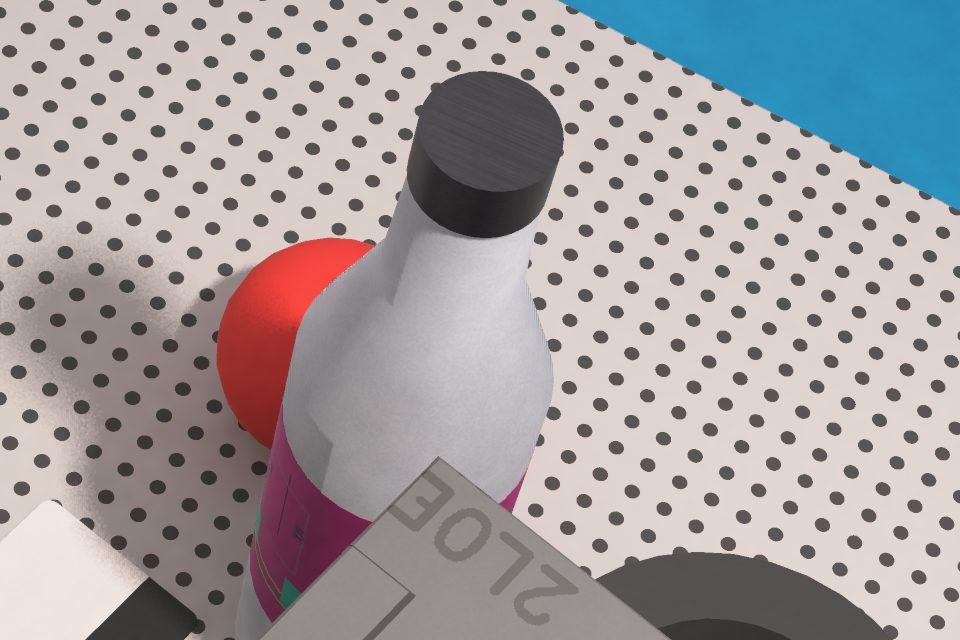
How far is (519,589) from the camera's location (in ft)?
2.045

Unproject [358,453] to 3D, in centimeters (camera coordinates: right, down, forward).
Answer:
(-2.7, 3.0, 70.6)

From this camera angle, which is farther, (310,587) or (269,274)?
(269,274)

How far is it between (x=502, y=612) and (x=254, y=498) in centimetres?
24.5

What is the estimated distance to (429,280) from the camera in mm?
668

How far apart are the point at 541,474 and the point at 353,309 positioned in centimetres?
18.9

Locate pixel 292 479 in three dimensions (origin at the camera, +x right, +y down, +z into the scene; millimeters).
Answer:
(-44, 37, 738)

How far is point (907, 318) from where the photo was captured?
922 mm

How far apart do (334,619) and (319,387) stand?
0.104 metres

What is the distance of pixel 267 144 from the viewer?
0.918m

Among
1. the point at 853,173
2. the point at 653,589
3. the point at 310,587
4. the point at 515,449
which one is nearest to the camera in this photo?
the point at 310,587

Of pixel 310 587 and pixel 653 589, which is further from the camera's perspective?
pixel 653 589

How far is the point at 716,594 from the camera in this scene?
0.808 m

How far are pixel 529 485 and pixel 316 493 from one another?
15.1 cm

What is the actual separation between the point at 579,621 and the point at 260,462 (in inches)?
9.98

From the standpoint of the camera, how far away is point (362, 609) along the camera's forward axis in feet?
2.019

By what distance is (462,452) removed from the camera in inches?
27.72

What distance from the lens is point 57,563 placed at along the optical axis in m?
0.835

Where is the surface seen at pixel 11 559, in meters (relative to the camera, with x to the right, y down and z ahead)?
(-0.123, 0.063, 0.833)

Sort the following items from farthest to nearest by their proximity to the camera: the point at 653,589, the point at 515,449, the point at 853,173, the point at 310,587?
1. the point at 853,173
2. the point at 653,589
3. the point at 515,449
4. the point at 310,587

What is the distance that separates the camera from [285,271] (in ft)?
2.732

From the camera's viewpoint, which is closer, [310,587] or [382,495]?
[310,587]

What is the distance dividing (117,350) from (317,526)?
152 mm
